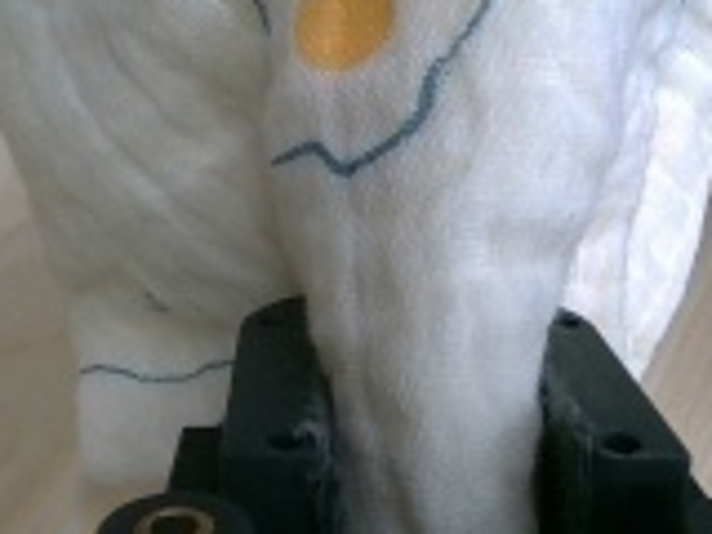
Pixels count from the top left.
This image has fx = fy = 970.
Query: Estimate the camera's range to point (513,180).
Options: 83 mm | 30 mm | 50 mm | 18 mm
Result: 83 mm
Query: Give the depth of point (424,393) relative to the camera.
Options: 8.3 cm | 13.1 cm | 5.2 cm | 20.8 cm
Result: 8.3 cm
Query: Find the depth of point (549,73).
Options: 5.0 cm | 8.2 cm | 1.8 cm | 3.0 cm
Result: 8.2 cm
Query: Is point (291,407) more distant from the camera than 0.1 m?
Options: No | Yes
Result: No
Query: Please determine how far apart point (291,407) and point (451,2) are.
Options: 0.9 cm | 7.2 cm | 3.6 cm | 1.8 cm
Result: 3.6 cm
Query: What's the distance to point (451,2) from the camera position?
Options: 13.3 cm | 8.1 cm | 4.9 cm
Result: 8.1 cm
